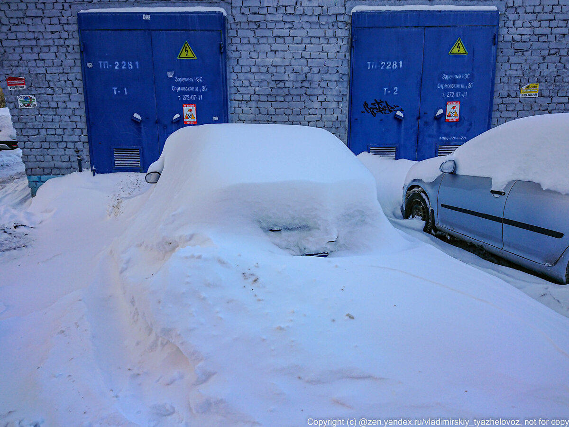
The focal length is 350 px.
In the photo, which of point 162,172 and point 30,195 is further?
point 30,195

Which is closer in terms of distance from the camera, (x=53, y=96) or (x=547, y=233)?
(x=547, y=233)

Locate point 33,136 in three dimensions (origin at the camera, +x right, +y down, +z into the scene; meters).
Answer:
(-4.63, -1.41, 6.41)

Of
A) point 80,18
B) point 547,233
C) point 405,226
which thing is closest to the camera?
point 547,233

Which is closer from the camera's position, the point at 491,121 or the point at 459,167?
the point at 459,167

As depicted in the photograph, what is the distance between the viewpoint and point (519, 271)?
3084 millimetres

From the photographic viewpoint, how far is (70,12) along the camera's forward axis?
19.8 ft

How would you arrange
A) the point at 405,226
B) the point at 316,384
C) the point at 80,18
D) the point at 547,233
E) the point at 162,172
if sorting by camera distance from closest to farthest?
the point at 316,384 → the point at 547,233 → the point at 162,172 → the point at 405,226 → the point at 80,18

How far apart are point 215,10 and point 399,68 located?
135 inches

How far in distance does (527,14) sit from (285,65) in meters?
4.47

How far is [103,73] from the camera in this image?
6.22 meters

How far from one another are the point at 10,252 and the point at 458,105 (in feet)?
23.6

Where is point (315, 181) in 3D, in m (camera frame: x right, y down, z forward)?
(0.21, -0.22, 2.34)

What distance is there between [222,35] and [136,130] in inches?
91.9

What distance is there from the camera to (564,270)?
101 inches

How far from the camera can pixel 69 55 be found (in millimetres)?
6164

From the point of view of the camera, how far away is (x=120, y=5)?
19.9ft

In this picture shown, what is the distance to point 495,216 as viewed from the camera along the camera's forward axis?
123 inches

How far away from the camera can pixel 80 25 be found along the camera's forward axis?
238 inches

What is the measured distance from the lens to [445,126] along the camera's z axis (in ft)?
21.8

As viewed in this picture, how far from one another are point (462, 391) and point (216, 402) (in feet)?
3.36

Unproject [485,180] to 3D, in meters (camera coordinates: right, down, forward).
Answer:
(1.90, -0.32, 3.28)

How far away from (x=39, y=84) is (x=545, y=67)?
30.4 ft
